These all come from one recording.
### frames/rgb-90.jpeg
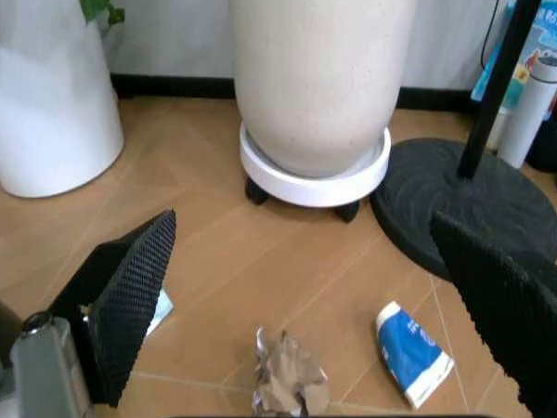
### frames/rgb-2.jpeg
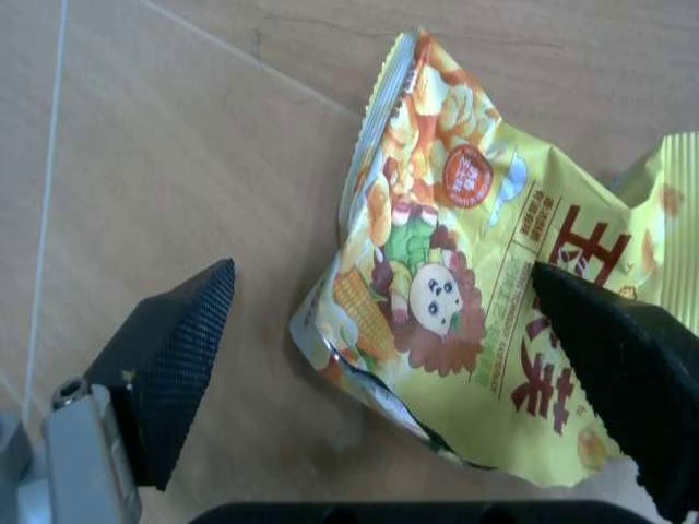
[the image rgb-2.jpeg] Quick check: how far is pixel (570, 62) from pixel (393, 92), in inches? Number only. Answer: 3.5
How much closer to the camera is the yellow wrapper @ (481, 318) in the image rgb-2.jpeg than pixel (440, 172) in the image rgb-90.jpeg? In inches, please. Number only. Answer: 25.4
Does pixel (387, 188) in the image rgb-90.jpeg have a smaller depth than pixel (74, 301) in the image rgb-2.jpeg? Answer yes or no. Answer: No
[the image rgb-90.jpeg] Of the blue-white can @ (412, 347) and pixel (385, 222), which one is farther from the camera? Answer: pixel (385, 222)
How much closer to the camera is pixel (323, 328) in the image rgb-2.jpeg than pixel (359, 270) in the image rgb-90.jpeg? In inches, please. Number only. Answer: 21.2
